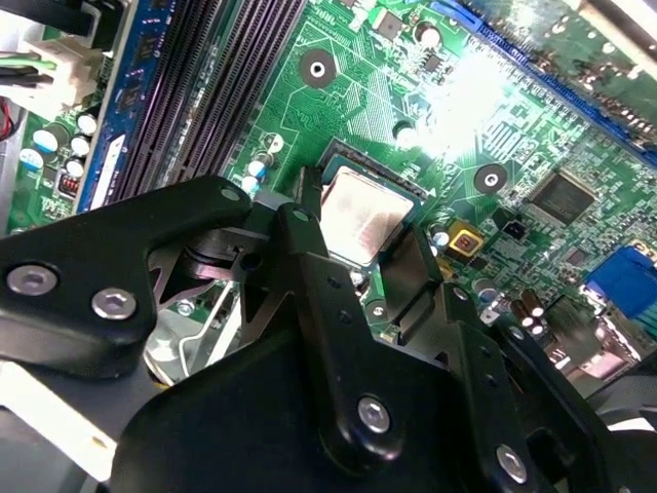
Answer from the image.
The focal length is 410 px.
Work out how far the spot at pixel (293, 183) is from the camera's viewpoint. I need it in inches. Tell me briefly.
The camera sees the spot at pixel (293, 183) at a depth of 6.0 inches.
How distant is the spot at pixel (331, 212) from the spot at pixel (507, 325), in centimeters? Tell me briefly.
Going straight from the spot at pixel (507, 325) to the spot at pixel (331, 212) covers 7.0 centimeters.
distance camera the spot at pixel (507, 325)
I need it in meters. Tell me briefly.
From the lens, the spot at pixel (507, 325) is about 0.124 meters away.
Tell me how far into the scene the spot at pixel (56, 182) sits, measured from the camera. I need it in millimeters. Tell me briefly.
In this image, the depth of the spot at pixel (56, 182) is roughly 146 millimeters.
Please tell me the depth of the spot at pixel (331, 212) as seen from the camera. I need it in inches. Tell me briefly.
In this image, the depth of the spot at pixel (331, 212) is roughly 5.9 inches.
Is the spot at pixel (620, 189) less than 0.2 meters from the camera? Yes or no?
Yes.
